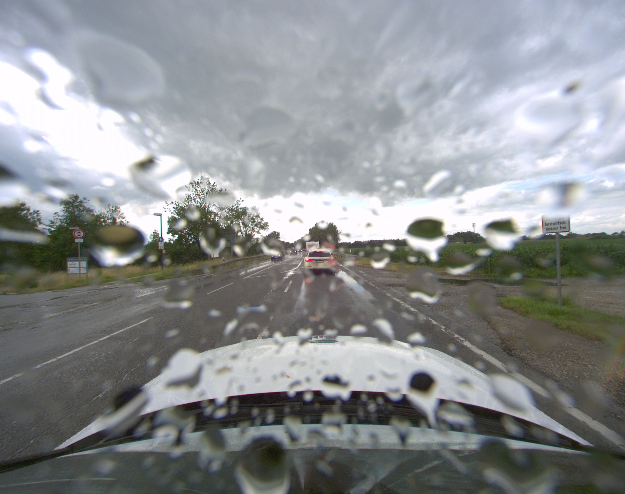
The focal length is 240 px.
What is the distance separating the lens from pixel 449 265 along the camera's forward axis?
59.1ft

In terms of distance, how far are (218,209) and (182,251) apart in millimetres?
18997

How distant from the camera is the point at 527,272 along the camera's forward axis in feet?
45.5

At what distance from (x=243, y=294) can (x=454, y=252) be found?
17.5m

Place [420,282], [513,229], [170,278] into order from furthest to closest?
1. [170,278]
2. [420,282]
3. [513,229]

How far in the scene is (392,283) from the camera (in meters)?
9.74

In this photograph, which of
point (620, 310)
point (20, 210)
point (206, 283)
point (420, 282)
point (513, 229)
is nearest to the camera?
point (513, 229)

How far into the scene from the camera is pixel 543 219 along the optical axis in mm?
5711

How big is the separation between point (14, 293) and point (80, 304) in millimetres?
10237

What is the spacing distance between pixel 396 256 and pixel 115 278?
28715 mm

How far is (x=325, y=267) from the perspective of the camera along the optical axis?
13194 mm

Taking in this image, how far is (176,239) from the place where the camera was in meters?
50.3

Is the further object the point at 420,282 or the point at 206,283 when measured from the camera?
the point at 206,283

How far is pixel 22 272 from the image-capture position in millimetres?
33757

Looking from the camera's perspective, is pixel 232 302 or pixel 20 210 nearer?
pixel 232 302

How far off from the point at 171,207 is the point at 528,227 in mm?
35871

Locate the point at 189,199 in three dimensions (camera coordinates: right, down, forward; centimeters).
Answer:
(-1613, -614, 3136)

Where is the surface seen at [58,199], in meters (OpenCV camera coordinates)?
(-33.58, -6.22, 31.95)

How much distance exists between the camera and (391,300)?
661 centimetres

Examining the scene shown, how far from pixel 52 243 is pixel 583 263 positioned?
5413 centimetres

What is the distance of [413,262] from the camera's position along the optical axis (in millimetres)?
25250

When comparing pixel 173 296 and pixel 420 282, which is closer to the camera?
pixel 173 296

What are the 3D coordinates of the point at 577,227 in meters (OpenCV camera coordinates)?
(5.78, -0.43, 5.14)
